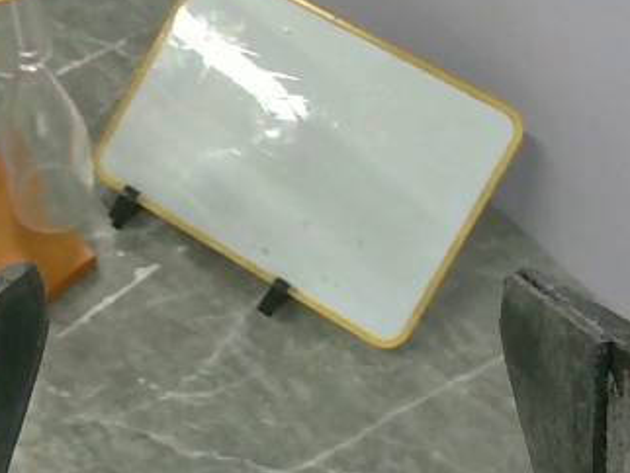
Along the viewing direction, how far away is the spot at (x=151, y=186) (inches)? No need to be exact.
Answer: 25 inches
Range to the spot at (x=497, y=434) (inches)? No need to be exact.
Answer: 24 inches
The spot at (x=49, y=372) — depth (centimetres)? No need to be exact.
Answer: 58 centimetres
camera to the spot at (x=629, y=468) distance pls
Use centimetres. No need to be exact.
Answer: 10 centimetres
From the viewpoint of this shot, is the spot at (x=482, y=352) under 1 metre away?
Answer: yes
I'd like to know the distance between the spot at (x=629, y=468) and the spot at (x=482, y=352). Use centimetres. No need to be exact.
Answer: 55 centimetres
